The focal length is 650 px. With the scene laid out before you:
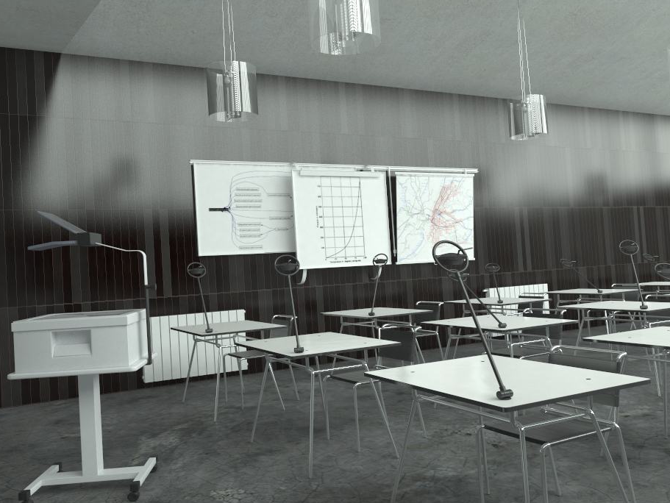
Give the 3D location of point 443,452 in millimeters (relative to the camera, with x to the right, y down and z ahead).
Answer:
(636, 1174, 3816)

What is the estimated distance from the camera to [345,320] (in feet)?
24.6

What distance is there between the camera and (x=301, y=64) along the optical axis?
23.5ft

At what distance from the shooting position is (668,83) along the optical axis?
30.7 ft

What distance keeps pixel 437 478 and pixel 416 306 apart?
327 cm

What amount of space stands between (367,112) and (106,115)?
3.00 meters

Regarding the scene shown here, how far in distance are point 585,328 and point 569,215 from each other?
5.37 feet

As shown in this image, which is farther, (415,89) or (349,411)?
(415,89)

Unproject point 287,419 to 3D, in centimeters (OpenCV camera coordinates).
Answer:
(-35, 124, 484)

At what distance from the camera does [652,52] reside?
8379 mm

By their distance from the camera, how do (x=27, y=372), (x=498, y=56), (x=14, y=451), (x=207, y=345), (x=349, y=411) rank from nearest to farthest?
(x=27, y=372) < (x=14, y=451) < (x=349, y=411) < (x=207, y=345) < (x=498, y=56)

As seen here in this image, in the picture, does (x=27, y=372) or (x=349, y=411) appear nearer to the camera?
(x=27, y=372)

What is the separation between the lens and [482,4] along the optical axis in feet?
22.1

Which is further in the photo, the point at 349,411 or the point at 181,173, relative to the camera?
the point at 181,173

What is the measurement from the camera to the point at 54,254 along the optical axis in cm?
607

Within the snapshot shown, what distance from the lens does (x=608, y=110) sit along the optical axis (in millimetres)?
9860

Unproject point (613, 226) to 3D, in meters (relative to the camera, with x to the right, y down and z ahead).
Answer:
(4.17, -0.38, 9.72)

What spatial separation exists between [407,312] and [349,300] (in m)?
1.77

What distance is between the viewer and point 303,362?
23.7 ft

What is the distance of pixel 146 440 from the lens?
14.6 feet

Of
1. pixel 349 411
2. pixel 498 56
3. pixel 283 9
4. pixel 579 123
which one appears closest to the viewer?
pixel 349 411

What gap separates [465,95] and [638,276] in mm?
4077

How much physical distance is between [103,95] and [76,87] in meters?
0.25
